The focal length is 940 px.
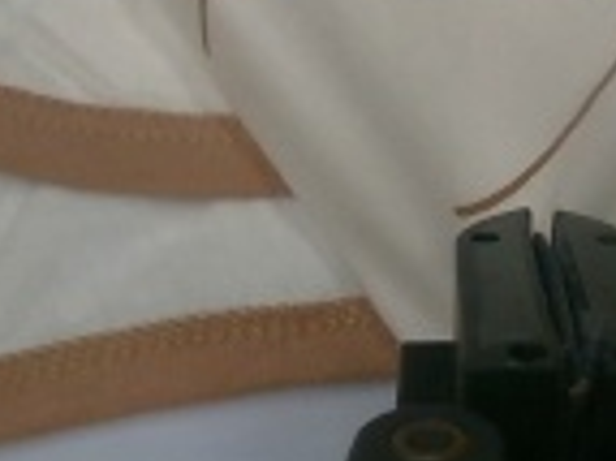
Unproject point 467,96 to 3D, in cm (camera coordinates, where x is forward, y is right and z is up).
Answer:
(11.0, 1.9, 1.6)

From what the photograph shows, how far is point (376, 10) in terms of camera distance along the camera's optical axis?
11.7 centimetres

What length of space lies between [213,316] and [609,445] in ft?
0.203

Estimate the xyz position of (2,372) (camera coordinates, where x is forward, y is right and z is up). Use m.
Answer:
(0.126, -0.038, -0.018)

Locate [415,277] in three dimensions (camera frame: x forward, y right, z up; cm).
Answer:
(10.4, 1.2, -0.5)

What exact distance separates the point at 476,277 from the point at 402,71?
0.112ft

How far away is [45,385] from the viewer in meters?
0.125

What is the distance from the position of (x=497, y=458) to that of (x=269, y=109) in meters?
0.066

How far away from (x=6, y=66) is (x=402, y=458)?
9.7 centimetres

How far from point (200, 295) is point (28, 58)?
46 mm

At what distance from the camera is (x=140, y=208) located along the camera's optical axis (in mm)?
131

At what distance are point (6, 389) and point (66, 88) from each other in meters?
0.043

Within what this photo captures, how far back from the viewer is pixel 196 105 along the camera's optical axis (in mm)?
135

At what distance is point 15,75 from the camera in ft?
0.465

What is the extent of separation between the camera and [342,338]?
0.392 ft

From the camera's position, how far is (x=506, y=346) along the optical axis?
0.256 ft

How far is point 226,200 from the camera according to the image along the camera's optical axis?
0.129 metres

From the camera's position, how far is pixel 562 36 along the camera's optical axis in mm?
111
